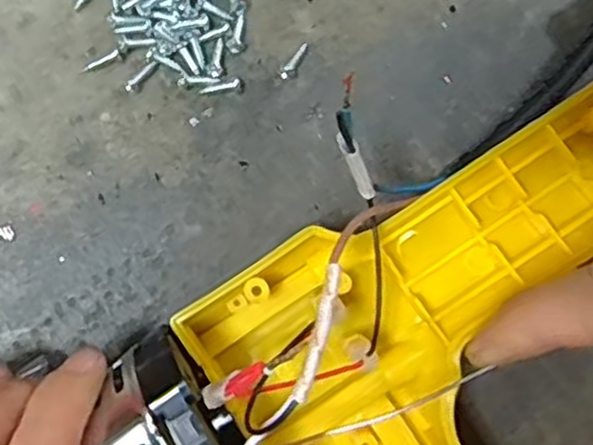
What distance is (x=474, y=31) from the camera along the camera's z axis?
0.806ft

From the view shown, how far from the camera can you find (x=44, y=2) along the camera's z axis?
225 mm

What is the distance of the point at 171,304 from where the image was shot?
0.736 ft

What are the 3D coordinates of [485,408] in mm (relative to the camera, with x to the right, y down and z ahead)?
(55, 54, 237)

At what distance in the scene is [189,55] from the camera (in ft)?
0.749

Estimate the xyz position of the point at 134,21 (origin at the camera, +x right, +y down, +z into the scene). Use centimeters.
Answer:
(-5.5, -6.8, 22.5)

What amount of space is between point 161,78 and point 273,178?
50 mm

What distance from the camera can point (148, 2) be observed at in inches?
8.88

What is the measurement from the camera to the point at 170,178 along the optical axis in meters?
0.226

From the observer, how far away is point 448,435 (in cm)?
20.5

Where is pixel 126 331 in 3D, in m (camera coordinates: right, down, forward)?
(-0.054, 0.034, 0.222)

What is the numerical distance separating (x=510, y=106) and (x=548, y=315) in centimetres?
9.1

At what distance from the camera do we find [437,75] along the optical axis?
0.242 meters

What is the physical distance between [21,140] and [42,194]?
0.065 feet

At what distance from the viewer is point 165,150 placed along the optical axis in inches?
8.94
